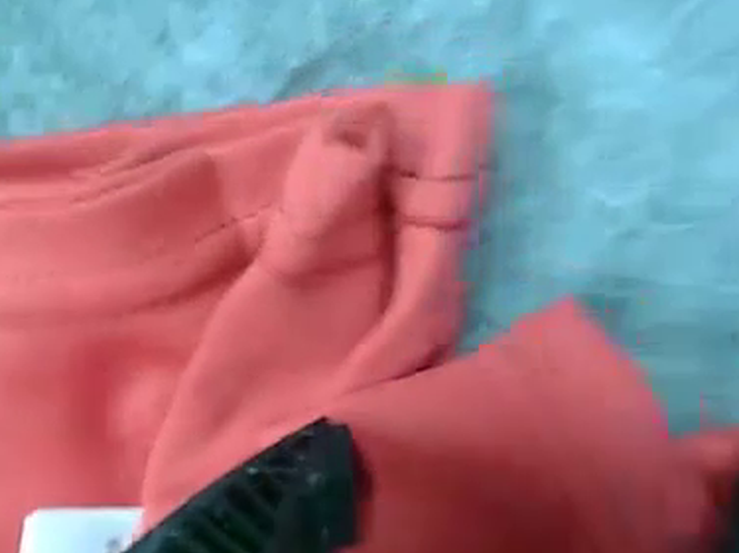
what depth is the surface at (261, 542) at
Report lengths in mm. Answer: That's 104 mm.
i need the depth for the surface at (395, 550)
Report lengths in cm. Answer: Estimated at 13.4 cm.
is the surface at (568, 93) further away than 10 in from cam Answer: Nope.
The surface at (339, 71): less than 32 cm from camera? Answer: Yep.
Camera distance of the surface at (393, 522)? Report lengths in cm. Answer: It's 13.4 cm away.
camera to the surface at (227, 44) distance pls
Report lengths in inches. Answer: I'd say 5.2 in.
